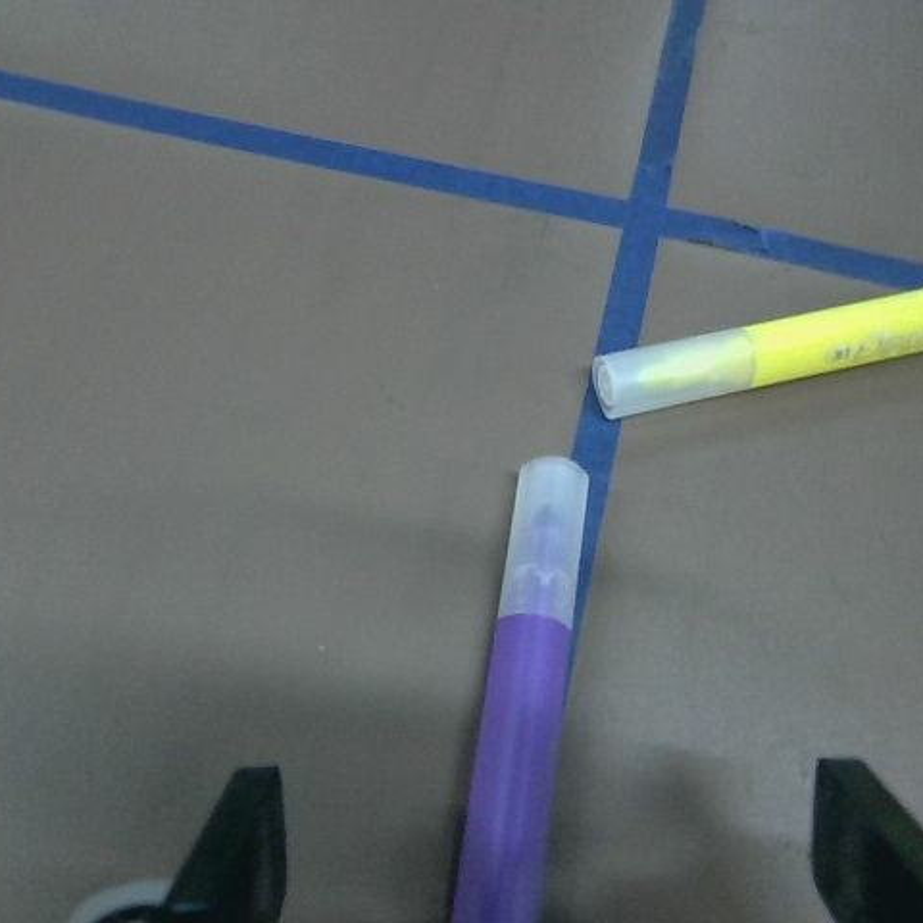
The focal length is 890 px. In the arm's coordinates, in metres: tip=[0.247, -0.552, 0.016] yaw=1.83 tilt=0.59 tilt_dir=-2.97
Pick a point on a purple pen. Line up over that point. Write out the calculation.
Purple pen: at (500, 875)
Where the gripper would land: (539, 790)
Offset right in the picture ~ -0.008 m
Offset up in the picture ~ -0.014 m
Picture right, in the arm's axes = (cos(yaw), sin(yaw)) = (cos(1.83), sin(1.83)) = (-0.256, 0.967)
Picture up, in the arm's axes = (-sin(yaw), cos(yaw)) = (-0.967, -0.256)
Move = offset right * picture right + offset up * picture up = -0.008 * (-0.256, 0.967) + (-0.014) * (-0.967, -0.256) = (0.016, -0.004) m
Target = tip + move = (0.247, -0.552) + (0.016, -0.004) = (0.263, -0.556) m
Distance to move = sqrt(0.016**2 + (-0.004)**2) = 0.016 m
Lined up before moving (within 0.02 m)? 0.016 < 0.02, so yes
